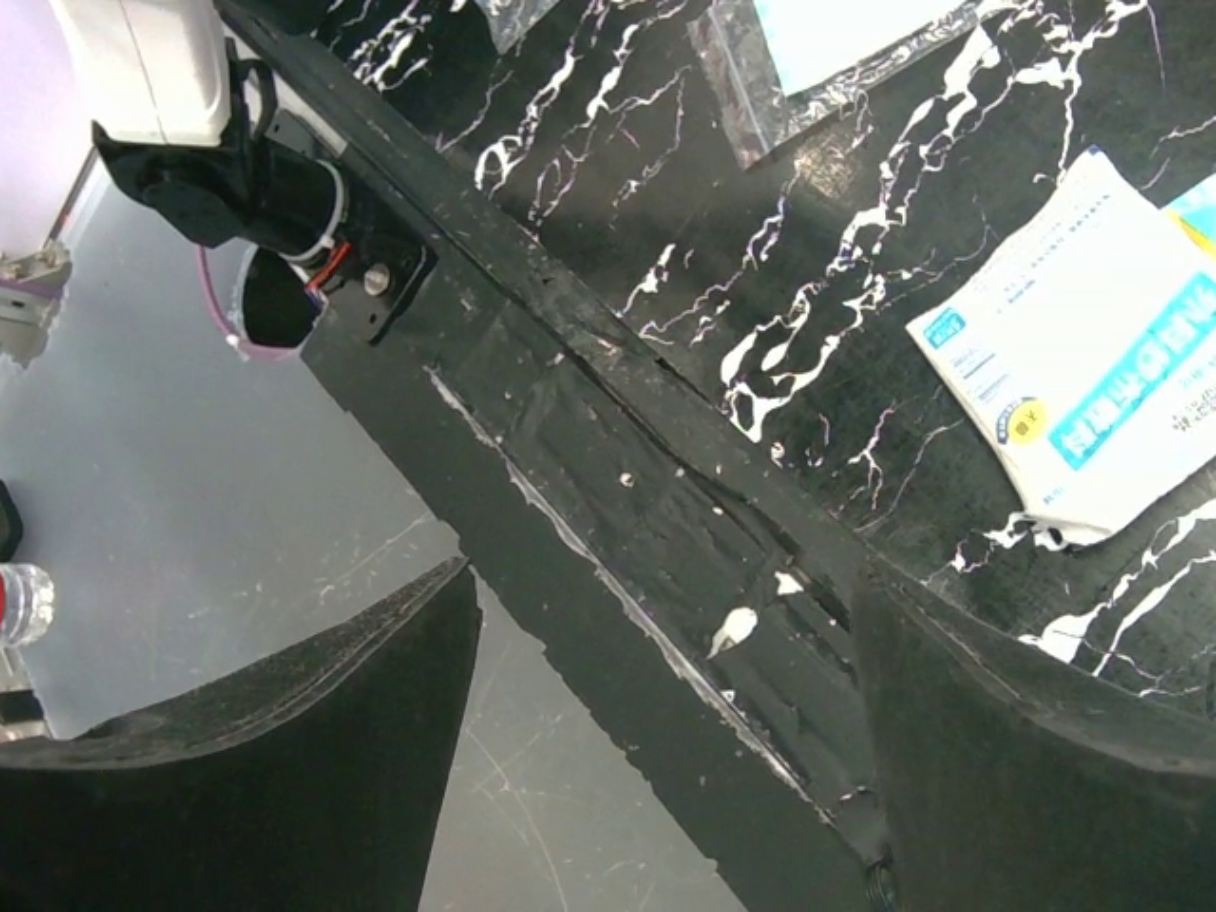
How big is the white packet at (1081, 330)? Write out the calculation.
Actual size ≈ 10.3 cm
Endpoints: (1001, 247), (1207, 460)
Size in the image = √((1207 − 1001)² + (460 − 247)²) = 296 px
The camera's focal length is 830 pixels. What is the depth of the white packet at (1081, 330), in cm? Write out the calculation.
Distance = focal length × actual size / size in the image = 830 × 10.3 / 296 = 28.9 cm
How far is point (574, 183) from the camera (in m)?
0.437
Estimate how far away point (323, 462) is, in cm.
51.0
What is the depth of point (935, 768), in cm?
10.1
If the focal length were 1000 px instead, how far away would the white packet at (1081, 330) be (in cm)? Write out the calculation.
Distance = focal length × actual size / size in the image = 1000 × 10.3 / 296 = 34.8 cm
